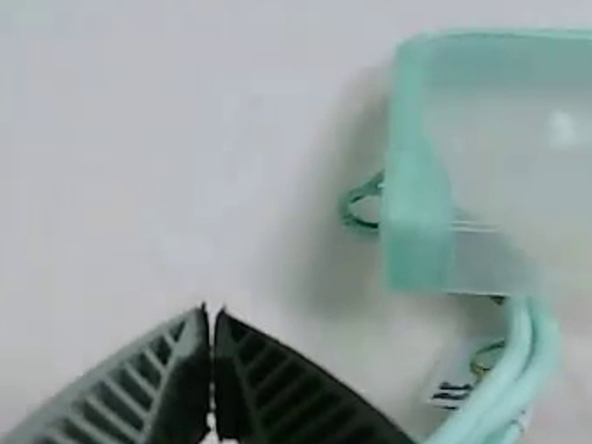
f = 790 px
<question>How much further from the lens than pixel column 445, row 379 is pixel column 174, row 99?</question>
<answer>Along the optical axis, pixel column 174, row 99 lies beyond pixel column 445, row 379 by 7.6 centimetres.</answer>
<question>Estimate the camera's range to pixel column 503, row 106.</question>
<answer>Measured from the camera, pixel column 503, row 106 is 27.6 centimetres away.</answer>
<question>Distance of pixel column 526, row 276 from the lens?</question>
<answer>Measured from the camera, pixel column 526, row 276 is 23.6 centimetres away.</answer>
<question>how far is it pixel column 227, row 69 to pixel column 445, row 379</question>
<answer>Measured point to point, pixel column 227, row 69 and pixel column 445, row 379 are 14.7 centimetres apart.</answer>
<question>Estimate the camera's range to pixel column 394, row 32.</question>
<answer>The camera sees pixel column 394, row 32 at a depth of 30.3 centimetres.</answer>
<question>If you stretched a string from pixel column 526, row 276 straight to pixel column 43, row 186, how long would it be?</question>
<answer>distance from pixel column 526, row 276 to pixel column 43, row 186 is roughly 16.4 centimetres</answer>
